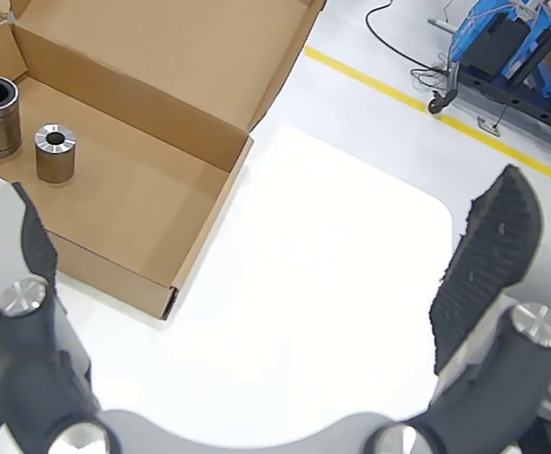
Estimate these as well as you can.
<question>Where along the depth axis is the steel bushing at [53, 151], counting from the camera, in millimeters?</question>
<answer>about 401 mm</answer>
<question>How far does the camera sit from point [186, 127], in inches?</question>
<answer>about 19.3 in</answer>
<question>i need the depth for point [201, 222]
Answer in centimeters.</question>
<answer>about 47.5 cm</answer>
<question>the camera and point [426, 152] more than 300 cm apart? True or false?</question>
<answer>false</answer>
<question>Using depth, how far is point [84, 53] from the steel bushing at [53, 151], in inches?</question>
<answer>about 5.2 in</answer>
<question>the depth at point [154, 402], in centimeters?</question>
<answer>about 36.4 cm</answer>
